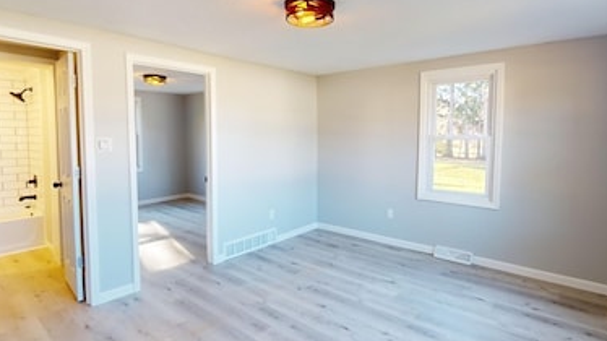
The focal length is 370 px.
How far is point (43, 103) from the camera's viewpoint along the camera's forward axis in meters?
4.12

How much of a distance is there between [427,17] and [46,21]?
2732 mm

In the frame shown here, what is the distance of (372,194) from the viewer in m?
4.74

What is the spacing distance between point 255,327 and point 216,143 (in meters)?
1.95

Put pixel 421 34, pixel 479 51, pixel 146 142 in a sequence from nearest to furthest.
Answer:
1. pixel 421 34
2. pixel 479 51
3. pixel 146 142

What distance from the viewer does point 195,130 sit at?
766 cm

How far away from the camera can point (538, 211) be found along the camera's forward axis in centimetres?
350

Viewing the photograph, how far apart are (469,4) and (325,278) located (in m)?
2.63

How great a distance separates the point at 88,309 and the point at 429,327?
265cm

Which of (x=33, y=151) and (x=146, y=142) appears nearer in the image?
(x=33, y=151)

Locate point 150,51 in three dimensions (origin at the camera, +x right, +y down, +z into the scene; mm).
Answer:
(-1362, -1072, 3222)

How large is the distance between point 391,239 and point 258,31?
2.99 meters

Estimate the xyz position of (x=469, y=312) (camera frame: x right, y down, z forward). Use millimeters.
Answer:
(1309, 1104, 2914)

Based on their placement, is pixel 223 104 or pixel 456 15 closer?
pixel 456 15

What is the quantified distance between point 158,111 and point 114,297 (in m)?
4.93

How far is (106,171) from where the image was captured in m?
3.06

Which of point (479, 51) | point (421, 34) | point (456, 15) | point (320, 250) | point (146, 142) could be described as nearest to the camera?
point (456, 15)

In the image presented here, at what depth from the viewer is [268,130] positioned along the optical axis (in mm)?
4524

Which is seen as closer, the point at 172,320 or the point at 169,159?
the point at 172,320

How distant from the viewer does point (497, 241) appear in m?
3.76

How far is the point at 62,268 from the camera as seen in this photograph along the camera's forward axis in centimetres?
382

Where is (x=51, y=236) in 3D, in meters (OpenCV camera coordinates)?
(-2.98, 0.76, 4.40)

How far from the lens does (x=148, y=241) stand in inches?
189
